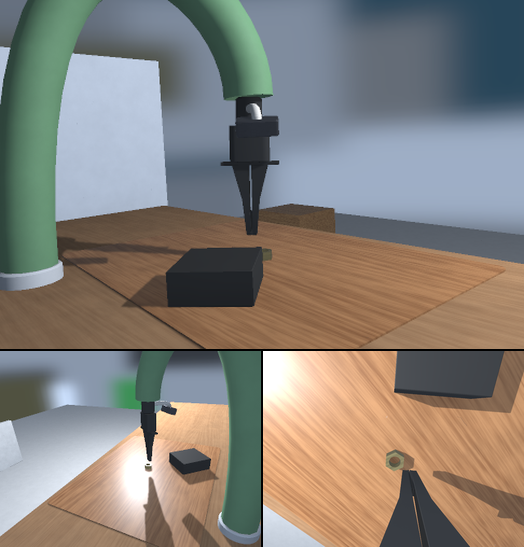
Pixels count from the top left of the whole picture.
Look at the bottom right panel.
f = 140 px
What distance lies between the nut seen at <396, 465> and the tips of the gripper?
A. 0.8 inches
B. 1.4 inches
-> B
